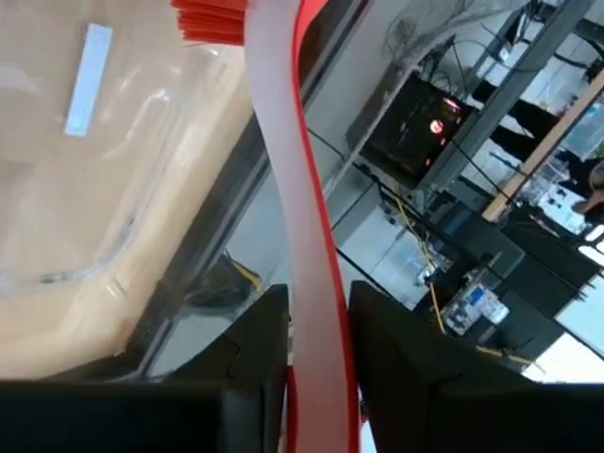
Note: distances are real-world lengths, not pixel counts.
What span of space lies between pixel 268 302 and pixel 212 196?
17.6 cm

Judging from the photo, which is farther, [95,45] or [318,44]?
[318,44]

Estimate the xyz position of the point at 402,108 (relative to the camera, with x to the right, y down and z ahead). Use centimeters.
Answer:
(50.3, -59.6, 208.7)

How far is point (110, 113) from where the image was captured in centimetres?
17.0

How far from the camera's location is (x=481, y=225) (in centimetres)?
243.6

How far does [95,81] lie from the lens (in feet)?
0.510

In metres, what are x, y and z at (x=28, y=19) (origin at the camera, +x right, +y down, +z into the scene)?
(-0.090, -0.068, 0.126)

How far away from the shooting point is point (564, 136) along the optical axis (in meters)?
2.015

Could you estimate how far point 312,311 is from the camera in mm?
89

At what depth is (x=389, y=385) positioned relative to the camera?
3.02 inches

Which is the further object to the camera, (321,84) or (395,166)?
(395,166)

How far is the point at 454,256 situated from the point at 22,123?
2.621 meters

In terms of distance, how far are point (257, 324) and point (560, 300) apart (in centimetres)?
281.1

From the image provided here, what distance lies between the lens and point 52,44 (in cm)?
13.6

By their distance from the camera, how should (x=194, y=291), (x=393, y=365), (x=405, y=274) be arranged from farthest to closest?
(x=405, y=274) > (x=194, y=291) > (x=393, y=365)

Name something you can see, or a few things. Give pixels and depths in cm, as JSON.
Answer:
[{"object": "red brush", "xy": [281, 151], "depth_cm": 9.9}]

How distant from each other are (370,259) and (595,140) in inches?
75.87

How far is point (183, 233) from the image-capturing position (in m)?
0.261
